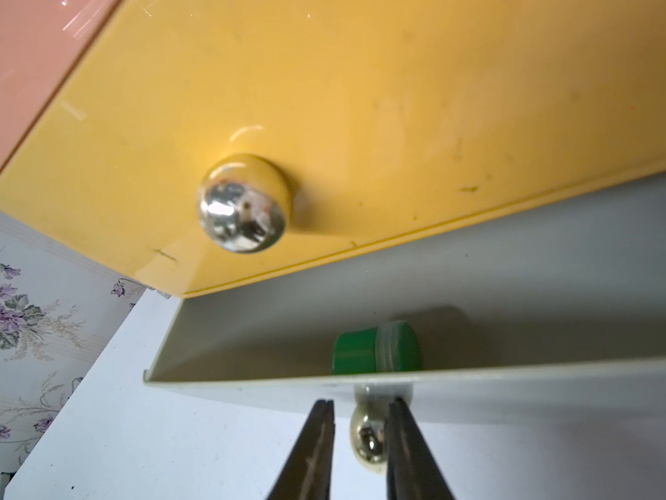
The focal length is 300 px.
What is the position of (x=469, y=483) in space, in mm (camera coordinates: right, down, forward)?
(61, 97, 132)

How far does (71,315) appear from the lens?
18.32 inches

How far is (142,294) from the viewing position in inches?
20.31

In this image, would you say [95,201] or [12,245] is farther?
[12,245]

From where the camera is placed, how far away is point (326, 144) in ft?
0.198

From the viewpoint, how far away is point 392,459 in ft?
0.246

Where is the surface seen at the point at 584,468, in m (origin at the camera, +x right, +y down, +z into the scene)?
(0.098, 0.079, 0.112)

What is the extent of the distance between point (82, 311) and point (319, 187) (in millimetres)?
552

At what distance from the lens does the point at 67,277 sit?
1.491 feet

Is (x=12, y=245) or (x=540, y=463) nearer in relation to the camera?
(x=540, y=463)

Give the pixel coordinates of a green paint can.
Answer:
(377,354)

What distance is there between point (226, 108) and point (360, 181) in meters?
0.030

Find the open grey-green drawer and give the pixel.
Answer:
(548, 386)

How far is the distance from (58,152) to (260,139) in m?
0.057

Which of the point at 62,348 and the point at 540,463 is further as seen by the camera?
the point at 62,348

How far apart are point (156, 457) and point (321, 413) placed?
26.7 centimetres

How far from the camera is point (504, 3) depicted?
1.57 inches

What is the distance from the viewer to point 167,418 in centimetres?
28.8

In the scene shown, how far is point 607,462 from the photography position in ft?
0.357
